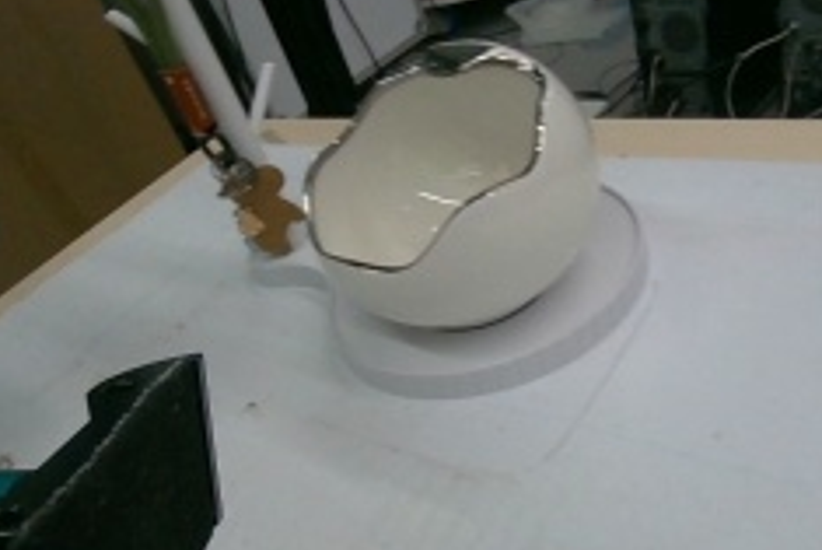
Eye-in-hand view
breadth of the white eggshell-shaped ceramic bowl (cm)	12.3
